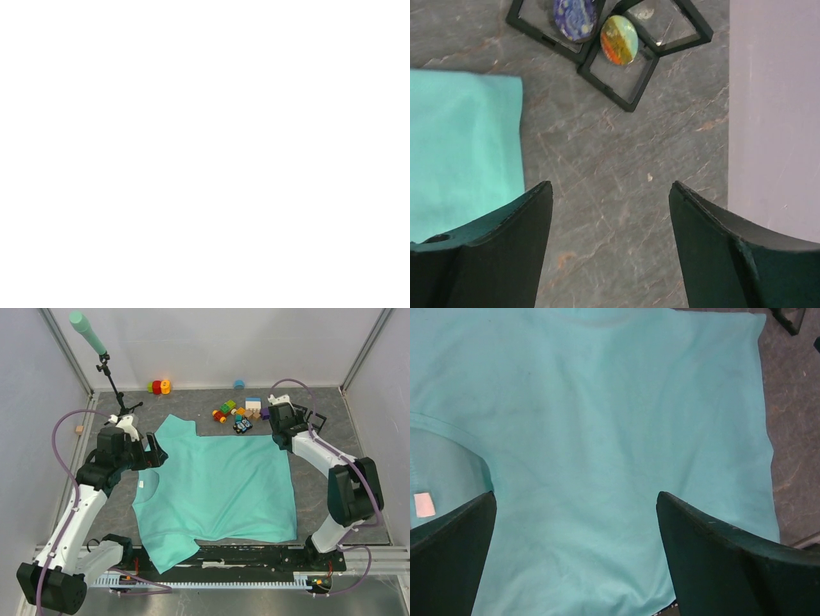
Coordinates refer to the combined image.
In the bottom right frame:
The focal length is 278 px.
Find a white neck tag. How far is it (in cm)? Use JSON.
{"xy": [423, 503], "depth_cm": 28.1}
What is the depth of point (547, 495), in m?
0.339
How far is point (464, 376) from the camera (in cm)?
29.7
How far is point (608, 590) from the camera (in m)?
0.365
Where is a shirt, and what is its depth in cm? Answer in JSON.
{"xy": [592, 424], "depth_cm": 36.2}
